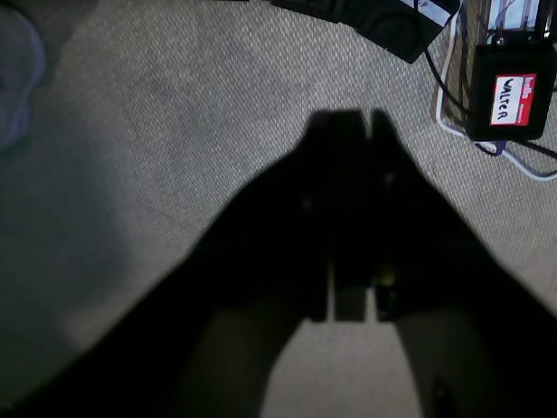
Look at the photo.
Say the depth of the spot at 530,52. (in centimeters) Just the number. 42.2
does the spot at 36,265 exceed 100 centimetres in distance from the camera nope
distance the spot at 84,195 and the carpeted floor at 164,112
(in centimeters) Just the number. 18.2
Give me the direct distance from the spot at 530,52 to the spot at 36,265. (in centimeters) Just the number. 71.7
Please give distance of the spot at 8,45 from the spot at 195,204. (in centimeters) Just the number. 26.4
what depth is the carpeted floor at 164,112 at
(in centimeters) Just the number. 56.6
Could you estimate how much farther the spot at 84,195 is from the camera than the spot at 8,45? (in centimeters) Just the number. 12.8
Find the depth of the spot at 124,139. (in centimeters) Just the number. 60.0
